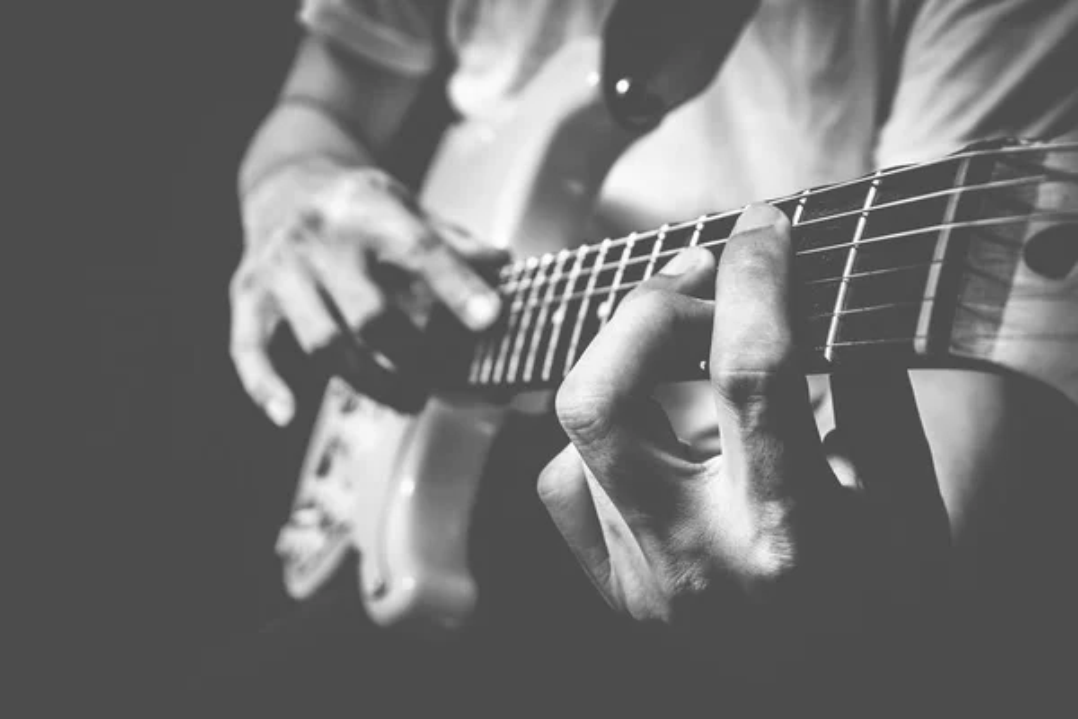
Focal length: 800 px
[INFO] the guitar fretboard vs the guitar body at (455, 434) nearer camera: guitar fretboard
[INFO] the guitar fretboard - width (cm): 4.8
